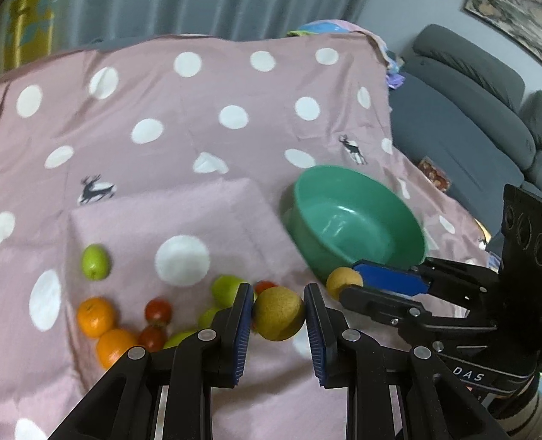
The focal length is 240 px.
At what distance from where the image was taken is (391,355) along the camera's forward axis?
6.5cm

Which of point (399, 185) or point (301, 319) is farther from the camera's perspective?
point (399, 185)

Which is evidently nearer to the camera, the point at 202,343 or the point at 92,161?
the point at 202,343

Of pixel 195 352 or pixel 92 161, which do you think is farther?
pixel 92 161

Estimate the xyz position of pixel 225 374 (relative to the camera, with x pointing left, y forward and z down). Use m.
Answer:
(0.015, 0.064, 0.049)

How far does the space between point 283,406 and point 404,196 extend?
0.573 m

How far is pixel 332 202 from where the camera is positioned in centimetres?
39.3

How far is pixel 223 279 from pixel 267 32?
111.2 centimetres

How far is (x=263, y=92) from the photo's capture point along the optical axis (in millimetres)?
544

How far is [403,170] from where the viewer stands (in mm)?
662

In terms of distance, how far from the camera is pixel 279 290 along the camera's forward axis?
0.111 m

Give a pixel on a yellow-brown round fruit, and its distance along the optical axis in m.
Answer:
[277,319], 0.101 m

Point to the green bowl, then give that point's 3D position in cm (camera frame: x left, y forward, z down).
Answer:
(358,223), at (-15.1, 39.2, 0.6)

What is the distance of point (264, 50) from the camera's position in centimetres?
53.0

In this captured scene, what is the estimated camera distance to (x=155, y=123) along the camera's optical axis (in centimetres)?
43.1

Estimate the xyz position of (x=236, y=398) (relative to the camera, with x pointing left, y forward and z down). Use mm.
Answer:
(32, 167, 157)

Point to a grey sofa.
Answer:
(493,118)

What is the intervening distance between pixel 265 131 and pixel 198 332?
0.514 m

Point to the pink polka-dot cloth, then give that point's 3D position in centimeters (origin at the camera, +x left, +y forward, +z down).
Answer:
(212, 118), at (13.3, 49.3, -22.8)

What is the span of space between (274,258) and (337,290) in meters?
0.142

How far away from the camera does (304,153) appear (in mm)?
516
